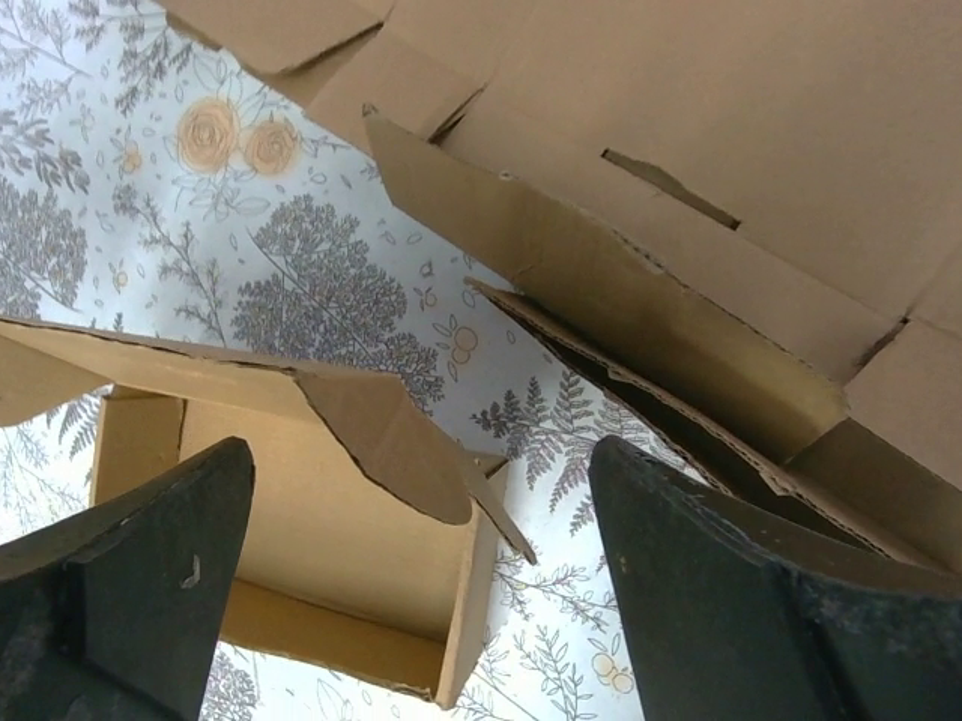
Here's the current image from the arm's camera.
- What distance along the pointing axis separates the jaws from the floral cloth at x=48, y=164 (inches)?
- 10.0 inches.
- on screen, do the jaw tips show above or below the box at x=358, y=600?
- Above.
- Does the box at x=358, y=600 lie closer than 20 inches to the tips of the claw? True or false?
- True.
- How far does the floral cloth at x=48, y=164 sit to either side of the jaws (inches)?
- 8.7 inches to the left.
